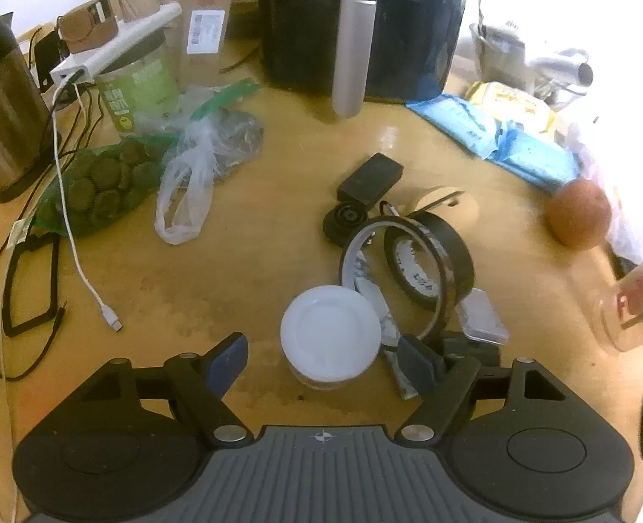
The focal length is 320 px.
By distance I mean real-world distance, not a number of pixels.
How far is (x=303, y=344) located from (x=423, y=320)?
0.371ft

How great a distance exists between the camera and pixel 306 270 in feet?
0.838

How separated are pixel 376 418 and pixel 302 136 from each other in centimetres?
28.6

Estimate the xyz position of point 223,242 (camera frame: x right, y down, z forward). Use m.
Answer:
(-0.084, -0.017, 0.265)

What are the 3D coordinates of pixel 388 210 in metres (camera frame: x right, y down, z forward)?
(0.058, -0.044, 0.268)

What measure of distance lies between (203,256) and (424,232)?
0.178m

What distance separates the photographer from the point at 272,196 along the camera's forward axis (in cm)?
29.0

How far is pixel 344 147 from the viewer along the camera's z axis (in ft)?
1.075

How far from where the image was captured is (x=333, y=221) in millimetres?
259

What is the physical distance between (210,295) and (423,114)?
0.327 m

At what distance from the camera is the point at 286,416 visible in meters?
0.202

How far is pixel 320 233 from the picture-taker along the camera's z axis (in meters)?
0.272

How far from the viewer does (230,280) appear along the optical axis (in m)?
0.248

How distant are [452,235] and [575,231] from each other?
0.197 meters

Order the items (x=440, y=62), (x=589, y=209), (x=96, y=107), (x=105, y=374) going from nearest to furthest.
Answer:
(x=105, y=374), (x=589, y=209), (x=440, y=62), (x=96, y=107)

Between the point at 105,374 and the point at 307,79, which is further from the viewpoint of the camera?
the point at 307,79

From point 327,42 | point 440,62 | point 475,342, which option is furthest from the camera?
point 440,62

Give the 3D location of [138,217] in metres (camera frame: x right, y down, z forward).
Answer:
(-0.179, -0.044, 0.274)

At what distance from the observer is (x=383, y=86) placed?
346 millimetres

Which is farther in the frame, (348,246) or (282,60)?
(282,60)

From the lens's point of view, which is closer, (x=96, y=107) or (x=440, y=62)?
(x=440, y=62)

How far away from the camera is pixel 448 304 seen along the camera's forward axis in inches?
6.90

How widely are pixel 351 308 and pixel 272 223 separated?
133 mm
